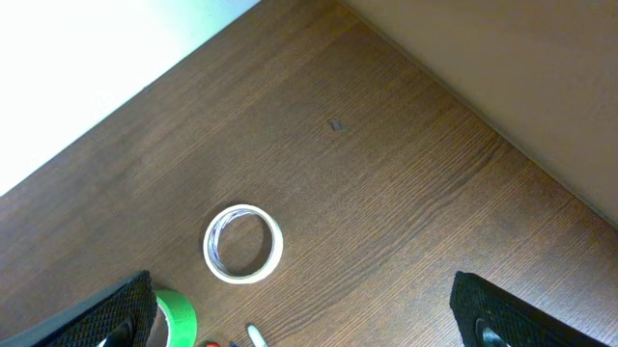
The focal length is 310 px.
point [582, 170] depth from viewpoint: 32.1 cm
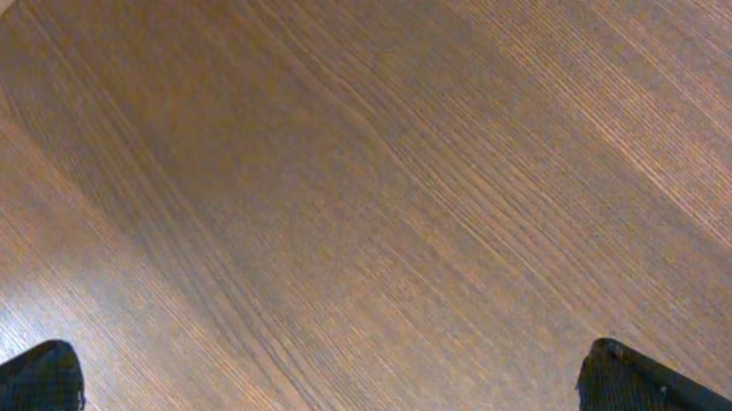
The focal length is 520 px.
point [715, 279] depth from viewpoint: 34.9 cm
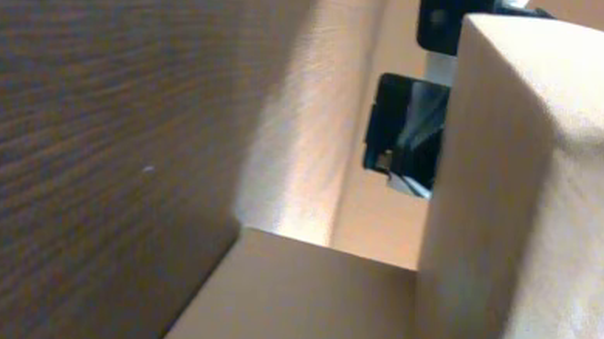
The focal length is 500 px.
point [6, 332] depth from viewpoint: 11.7 cm
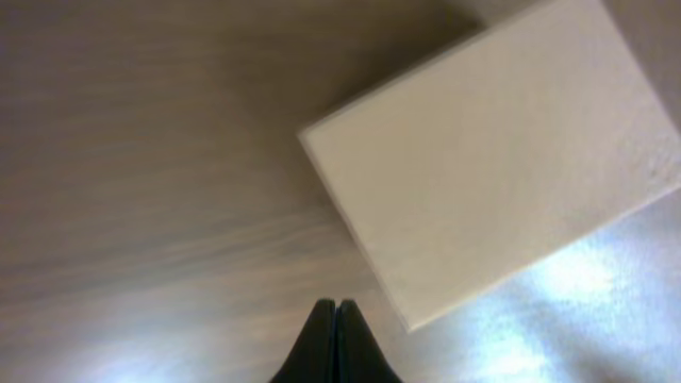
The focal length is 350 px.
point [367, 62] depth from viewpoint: 30.1 cm
